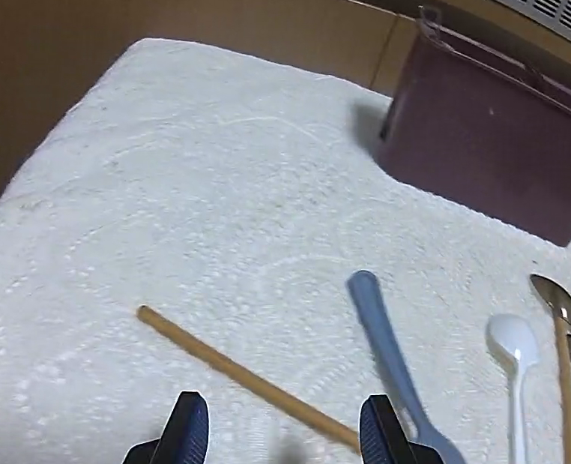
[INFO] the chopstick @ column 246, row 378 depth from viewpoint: 0.174 m
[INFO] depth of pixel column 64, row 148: 0.257 m
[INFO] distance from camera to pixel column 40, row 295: 0.176 m
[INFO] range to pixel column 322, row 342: 0.199 m
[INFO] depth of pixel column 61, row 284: 0.184 m
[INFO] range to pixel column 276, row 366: 0.183 m
